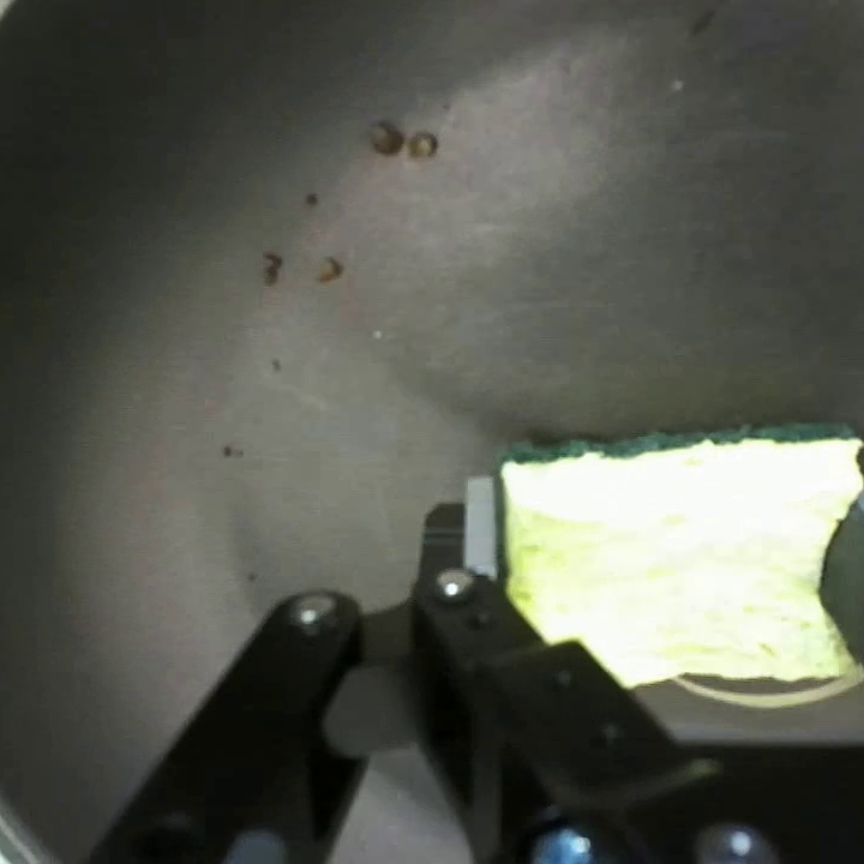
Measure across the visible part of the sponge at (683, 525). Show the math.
Physical size ≈ 4.5 cm
Opposite edges: (681, 435), (687, 674)
Size in pixels = √((687 - 681)² + (674 - 435)²) = 239 px
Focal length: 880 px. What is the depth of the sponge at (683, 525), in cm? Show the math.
Depth = focal length · physical size / size in pixels = 880 · 4.5 / 239 = 16.6 cm
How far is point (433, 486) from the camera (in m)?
0.185
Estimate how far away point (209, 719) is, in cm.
9.7
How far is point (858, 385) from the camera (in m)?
0.159
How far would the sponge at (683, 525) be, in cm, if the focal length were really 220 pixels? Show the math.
Depth = focal length · physical size / size in pixels = 220 · 4.5 / 239 = 4.1 cm
